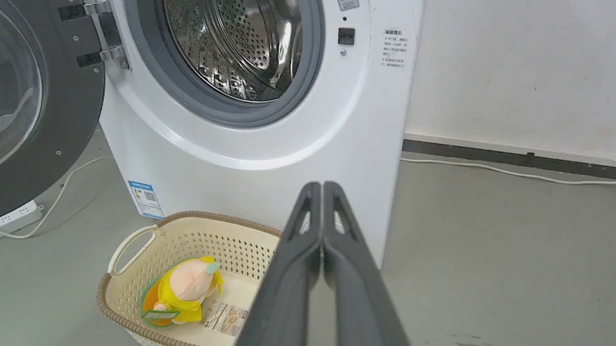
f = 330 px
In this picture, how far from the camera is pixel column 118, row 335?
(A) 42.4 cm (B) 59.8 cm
(B) 59.8 cm
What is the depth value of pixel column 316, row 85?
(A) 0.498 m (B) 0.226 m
(A) 0.498 m
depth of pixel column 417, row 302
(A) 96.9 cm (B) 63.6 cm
(B) 63.6 cm
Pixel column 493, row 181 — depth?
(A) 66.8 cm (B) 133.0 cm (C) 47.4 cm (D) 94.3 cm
(D) 94.3 cm
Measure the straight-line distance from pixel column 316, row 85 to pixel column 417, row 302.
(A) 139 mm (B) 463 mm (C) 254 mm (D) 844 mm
(B) 463 mm
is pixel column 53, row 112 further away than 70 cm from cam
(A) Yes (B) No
(B) No
